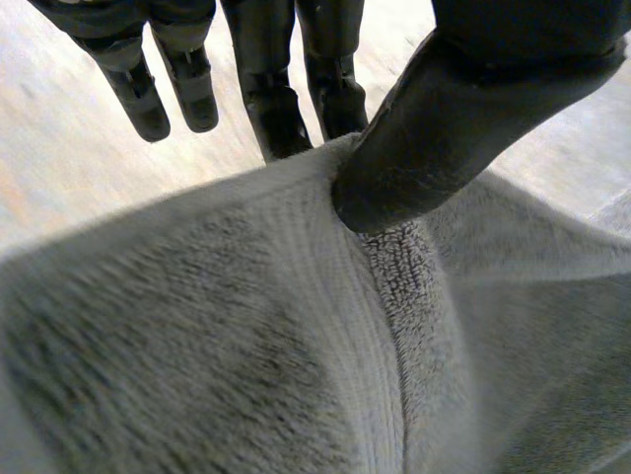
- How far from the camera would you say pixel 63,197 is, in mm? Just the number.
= 554
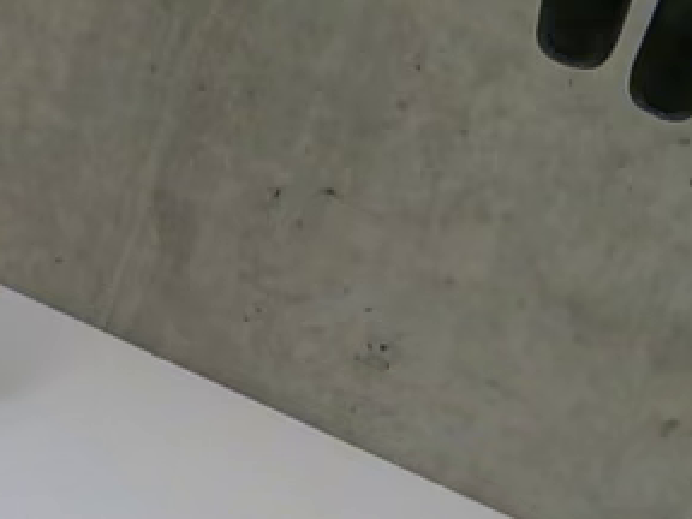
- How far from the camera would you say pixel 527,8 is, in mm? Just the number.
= 634
